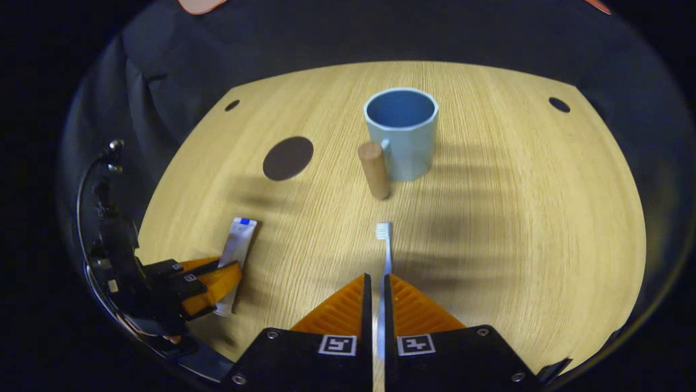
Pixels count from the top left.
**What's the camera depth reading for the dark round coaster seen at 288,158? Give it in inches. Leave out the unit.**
13.3

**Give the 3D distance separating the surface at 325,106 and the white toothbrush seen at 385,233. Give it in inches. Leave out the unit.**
11.7

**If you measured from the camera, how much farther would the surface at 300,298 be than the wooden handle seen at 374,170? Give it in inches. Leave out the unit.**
1.2

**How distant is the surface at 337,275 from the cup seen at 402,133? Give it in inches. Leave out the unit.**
7.2

